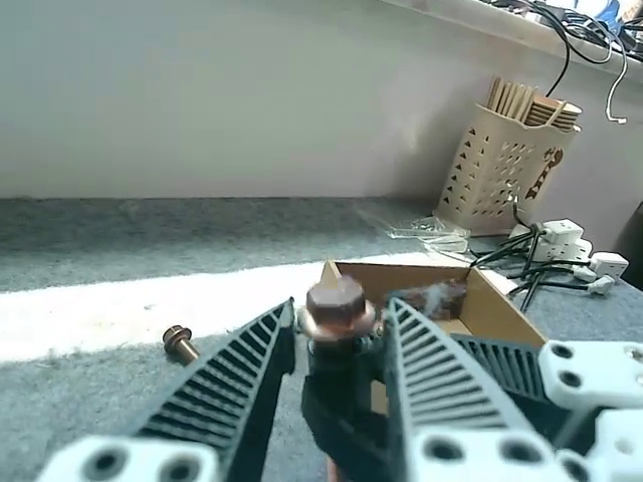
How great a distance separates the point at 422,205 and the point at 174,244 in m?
0.375

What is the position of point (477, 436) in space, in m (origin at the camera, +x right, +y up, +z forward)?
(0.025, -0.032, 0.074)

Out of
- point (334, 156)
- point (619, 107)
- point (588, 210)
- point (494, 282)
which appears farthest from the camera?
point (588, 210)

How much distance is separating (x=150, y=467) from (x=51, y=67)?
40.9 centimetres

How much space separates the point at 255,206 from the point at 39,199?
0.212 metres

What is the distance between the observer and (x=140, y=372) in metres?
0.287

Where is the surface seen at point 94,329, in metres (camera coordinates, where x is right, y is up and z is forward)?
(-0.153, -0.060, 0.306)

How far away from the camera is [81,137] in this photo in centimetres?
41.9

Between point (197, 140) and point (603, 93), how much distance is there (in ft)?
2.204

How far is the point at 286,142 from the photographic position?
52.6 cm

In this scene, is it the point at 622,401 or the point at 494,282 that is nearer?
the point at 622,401

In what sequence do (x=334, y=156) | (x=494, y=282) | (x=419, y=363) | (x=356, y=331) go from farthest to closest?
(x=334, y=156) → (x=494, y=282) → (x=356, y=331) → (x=419, y=363)

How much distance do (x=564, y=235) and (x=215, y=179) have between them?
439 millimetres

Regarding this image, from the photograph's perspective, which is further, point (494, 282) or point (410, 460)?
point (494, 282)

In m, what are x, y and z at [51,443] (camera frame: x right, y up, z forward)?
(-0.139, -0.105, 0.234)

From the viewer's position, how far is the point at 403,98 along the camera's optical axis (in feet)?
1.881

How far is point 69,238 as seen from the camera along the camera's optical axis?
1.268 ft

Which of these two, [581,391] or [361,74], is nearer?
[581,391]

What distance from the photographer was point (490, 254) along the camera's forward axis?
1.792 feet

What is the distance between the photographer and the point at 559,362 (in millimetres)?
119

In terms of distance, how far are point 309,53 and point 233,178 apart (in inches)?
6.24

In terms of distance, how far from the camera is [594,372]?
0.112 metres

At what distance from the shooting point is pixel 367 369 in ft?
0.423
